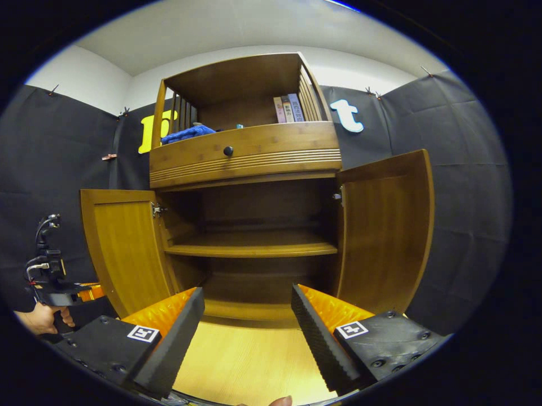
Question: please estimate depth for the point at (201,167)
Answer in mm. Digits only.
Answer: 454

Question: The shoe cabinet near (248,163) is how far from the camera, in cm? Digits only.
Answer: 44.7

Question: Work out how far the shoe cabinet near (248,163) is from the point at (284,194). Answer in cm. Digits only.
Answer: 43.2

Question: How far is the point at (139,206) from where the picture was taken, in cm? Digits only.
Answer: 39.1

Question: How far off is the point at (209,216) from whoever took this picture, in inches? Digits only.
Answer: 33.4

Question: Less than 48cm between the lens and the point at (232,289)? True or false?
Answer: false

